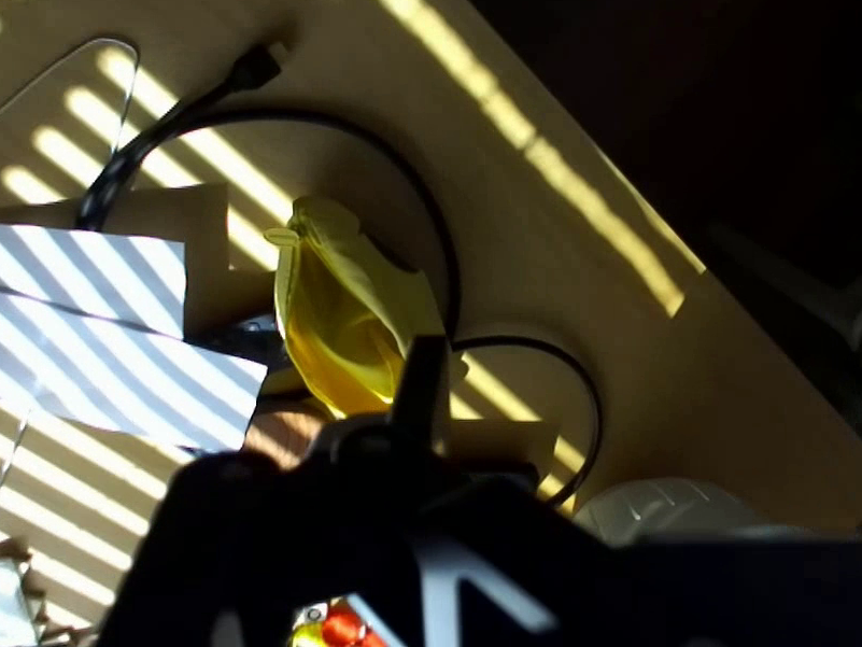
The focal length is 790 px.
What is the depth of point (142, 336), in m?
0.509
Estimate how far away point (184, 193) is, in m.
0.497
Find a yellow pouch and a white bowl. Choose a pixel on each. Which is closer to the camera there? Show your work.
Yellow pouch: pixel (339, 313), depth ≈ 50.8 cm
White bowl: pixel (658, 506), depth ≈ 57.6 cm
Compare the depths: 50.8 < 57.6
Closer: yellow pouch
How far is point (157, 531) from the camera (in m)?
0.096
